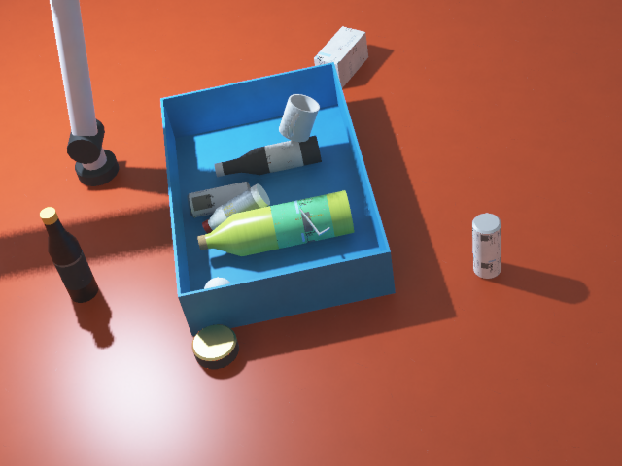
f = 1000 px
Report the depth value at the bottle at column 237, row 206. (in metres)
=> 2.06 meters
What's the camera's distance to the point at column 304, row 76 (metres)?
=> 2.28 meters
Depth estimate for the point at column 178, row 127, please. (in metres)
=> 2.32 meters
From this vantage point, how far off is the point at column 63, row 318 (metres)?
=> 2.01 meters
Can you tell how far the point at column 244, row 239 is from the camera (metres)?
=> 1.99 meters
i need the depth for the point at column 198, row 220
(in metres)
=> 2.14 meters
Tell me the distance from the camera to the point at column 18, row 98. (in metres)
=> 2.54 meters
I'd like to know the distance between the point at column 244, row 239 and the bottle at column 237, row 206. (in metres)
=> 0.09 meters
